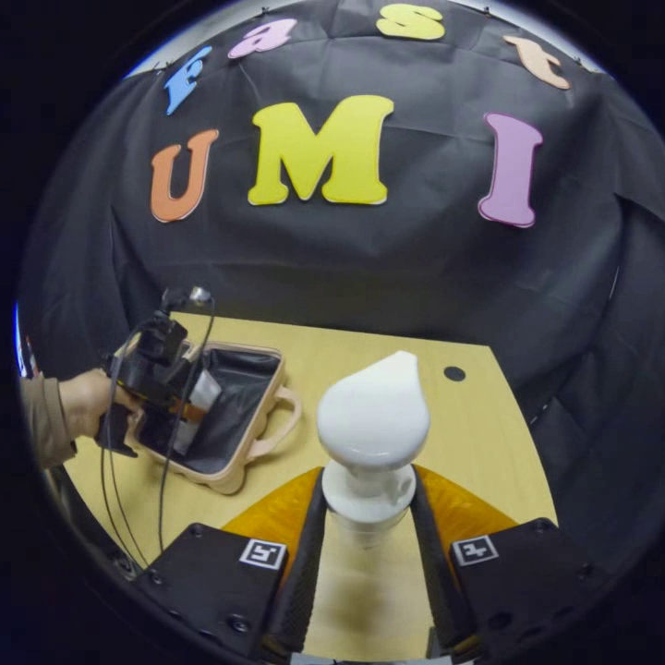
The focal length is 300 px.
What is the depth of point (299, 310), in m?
0.779
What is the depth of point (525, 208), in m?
0.560
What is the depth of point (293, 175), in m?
0.563
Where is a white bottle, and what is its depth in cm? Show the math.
Position in the image: (371, 409)
Endpoints: (329, 454), (422, 445)
Size in pixels = sqrt((422 - 329)^2 + (454 - 445)^2) = 93 px
Actual size: about 2.6 cm
Depth = focal length * actual size / size in pixels = 300 * 2.6 / 93 = 8.4 cm
